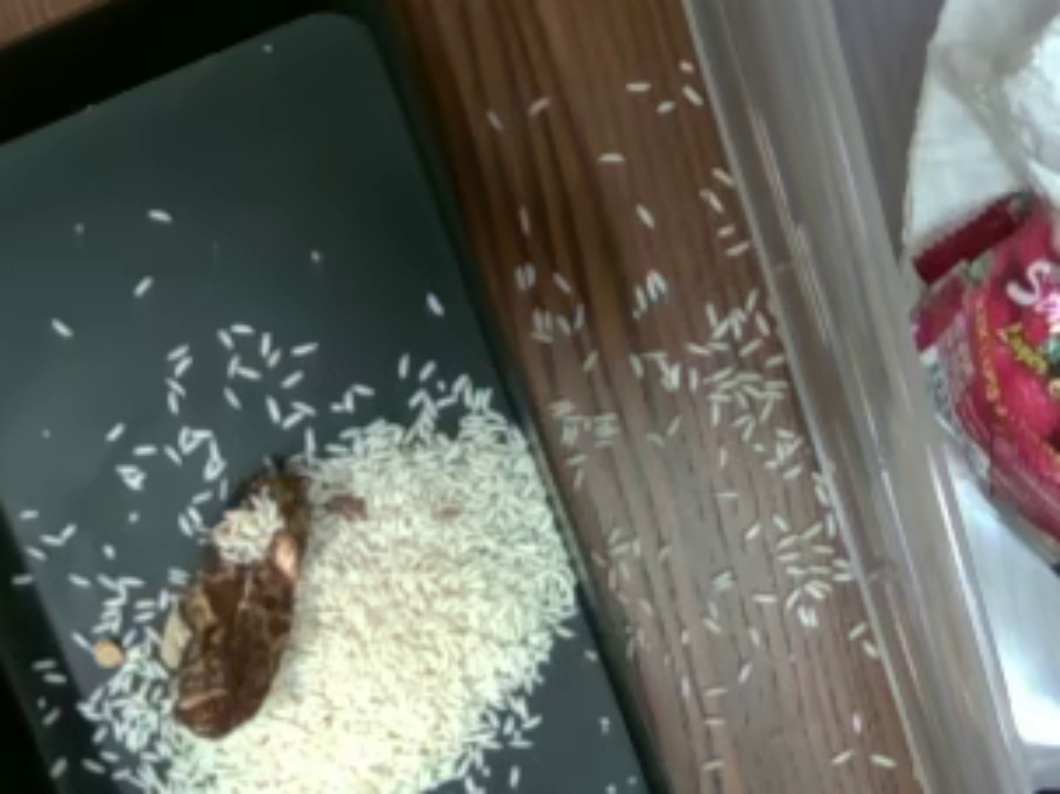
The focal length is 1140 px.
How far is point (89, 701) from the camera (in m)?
0.328
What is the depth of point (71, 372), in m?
0.313
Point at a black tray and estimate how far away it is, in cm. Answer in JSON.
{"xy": [215, 103], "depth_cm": 29.6}
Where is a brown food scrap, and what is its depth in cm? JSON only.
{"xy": [236, 610], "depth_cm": 29.4}
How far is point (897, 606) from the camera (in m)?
0.302
